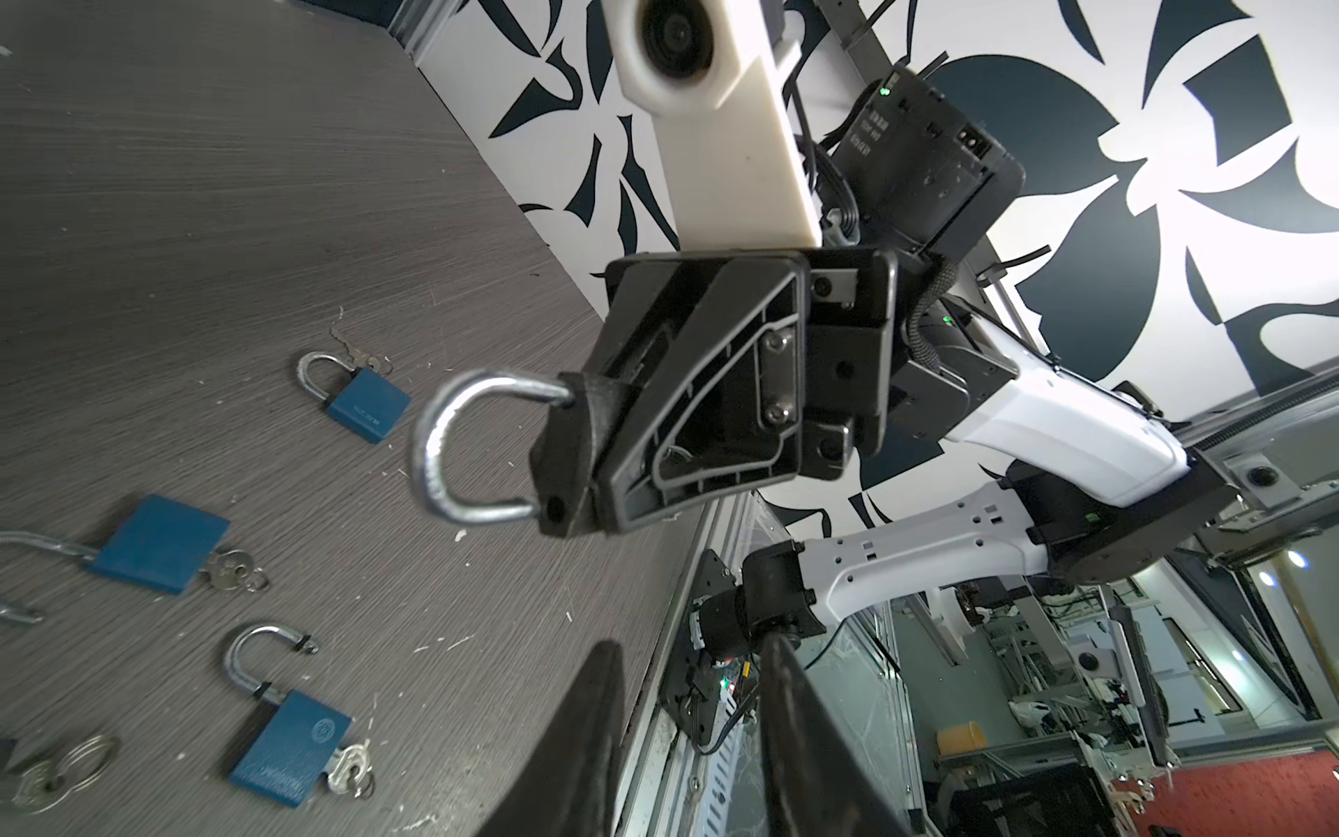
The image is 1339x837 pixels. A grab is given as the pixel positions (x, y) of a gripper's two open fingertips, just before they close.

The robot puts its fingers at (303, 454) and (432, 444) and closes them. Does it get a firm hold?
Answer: No

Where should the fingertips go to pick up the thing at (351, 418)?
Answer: [[290, 409], [418, 403]]

